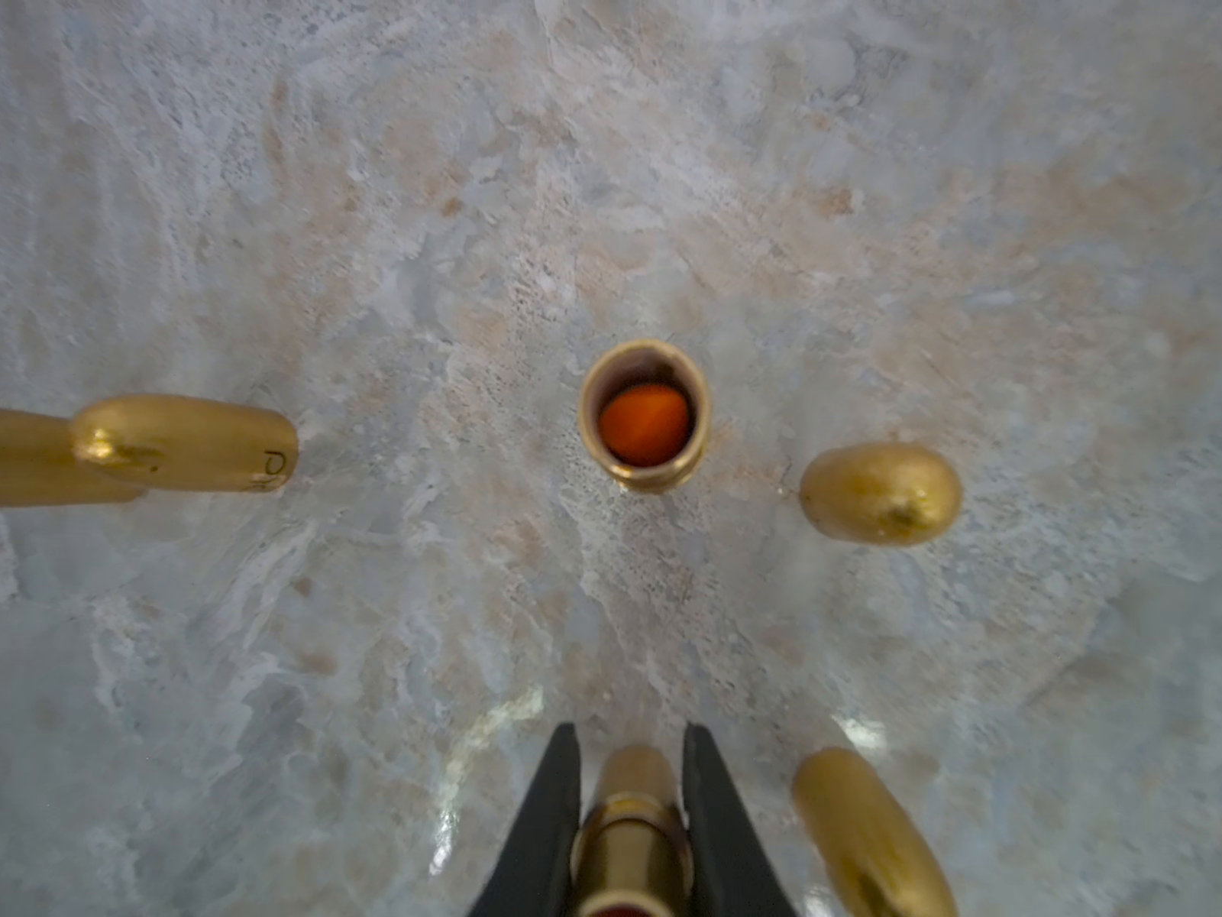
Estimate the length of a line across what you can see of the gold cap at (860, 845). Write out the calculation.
Real size ≈ 1.7 cm
Edges: (824, 863), (911, 822)
Size in pixels = √((911 − 824)² + (863 − 822)²) = 96 px
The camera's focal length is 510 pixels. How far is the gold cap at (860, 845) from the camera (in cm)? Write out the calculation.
Depth = focal length × real size / size in pixels = 510 × 1.7 / 96 = 9.0 cm
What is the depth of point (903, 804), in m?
0.114
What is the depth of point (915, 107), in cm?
12.5
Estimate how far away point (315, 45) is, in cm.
13.5
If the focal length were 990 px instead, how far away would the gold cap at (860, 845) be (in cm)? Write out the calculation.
Depth = focal length × real size / size in pixels = 990 × 1.7 / 96 = 17.5 cm
